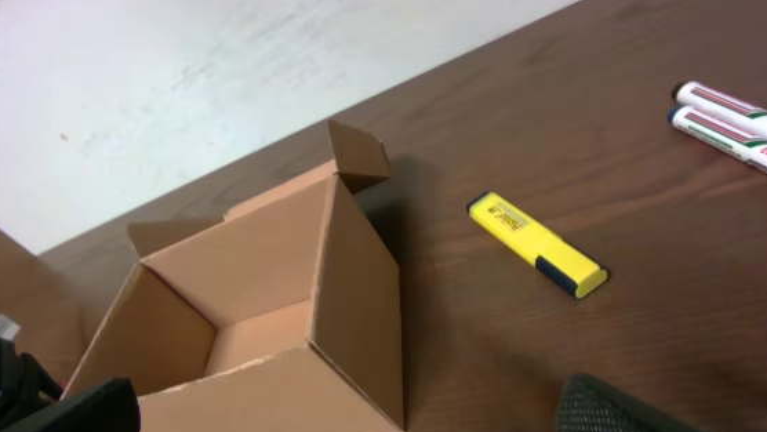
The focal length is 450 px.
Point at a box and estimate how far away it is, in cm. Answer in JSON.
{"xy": [250, 334], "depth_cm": 39.2}
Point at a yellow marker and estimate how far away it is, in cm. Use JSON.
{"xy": [562, 262], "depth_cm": 25.8}
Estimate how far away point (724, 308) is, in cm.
21.3
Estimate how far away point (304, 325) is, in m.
0.362
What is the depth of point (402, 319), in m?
0.313
